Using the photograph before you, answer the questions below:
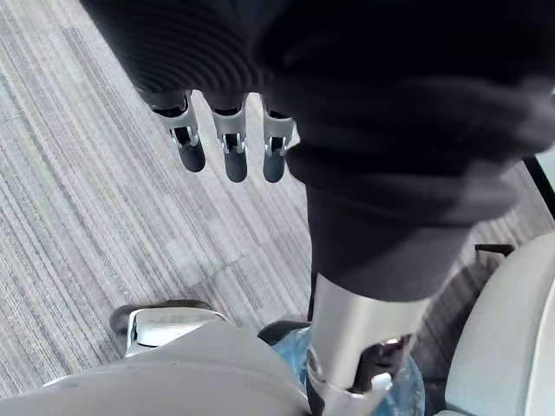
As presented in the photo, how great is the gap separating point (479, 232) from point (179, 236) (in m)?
1.05

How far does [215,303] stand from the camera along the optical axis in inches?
21.56

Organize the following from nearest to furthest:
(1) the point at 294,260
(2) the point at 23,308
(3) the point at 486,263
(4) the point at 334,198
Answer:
(4) the point at 334,198 < (2) the point at 23,308 < (1) the point at 294,260 < (3) the point at 486,263

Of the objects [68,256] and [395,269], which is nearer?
[395,269]

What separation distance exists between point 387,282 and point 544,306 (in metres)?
0.65

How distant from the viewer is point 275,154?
6.56 inches

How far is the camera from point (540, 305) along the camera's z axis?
488mm

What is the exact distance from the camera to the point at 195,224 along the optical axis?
56.2 centimetres

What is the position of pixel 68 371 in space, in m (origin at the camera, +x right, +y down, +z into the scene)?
(-0.359, 0.259, 0.434)

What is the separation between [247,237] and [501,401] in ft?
1.85

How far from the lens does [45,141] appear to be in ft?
1.59

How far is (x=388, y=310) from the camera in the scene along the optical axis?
2.36 inches

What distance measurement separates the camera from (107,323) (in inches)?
18.48

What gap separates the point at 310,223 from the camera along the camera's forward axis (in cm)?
6.3

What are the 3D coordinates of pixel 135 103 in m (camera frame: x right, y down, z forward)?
(-0.320, -0.244, 0.565)

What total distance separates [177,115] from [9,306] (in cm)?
52.6

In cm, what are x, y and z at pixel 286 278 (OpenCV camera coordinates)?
(0.7, 14.9, 62.3)

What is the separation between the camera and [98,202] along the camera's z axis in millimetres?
499

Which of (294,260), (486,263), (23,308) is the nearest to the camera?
(23,308)

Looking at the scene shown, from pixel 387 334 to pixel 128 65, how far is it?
10.4 cm

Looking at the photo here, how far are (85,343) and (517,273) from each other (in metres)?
0.89

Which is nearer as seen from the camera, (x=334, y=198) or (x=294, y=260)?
(x=334, y=198)

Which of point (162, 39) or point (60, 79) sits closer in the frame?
point (162, 39)
